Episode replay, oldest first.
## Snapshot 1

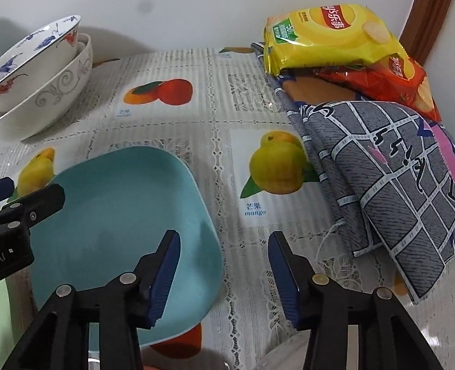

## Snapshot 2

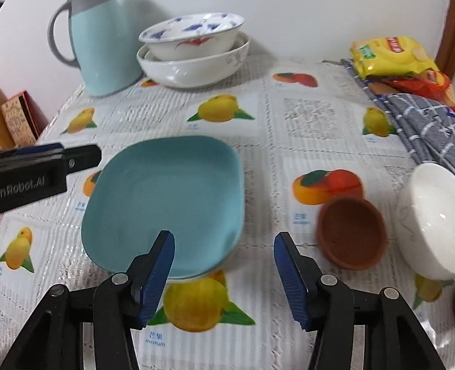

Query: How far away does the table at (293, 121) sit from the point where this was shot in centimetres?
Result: 28.5 centimetres.
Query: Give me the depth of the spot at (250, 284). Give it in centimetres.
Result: 17.3 centimetres.
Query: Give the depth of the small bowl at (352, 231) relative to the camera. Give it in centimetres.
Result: 17.9 centimetres.
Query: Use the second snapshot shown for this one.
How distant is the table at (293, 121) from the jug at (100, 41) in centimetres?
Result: 35.0 centimetres.
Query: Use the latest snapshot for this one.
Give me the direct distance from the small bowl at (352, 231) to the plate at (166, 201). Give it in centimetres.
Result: 17.8 centimetres.
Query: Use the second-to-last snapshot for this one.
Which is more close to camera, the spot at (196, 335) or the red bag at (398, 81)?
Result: The spot at (196, 335).
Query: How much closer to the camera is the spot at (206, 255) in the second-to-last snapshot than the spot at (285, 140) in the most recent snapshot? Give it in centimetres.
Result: 13.0 centimetres.
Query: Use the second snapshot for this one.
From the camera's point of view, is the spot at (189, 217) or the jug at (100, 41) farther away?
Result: The jug at (100, 41).
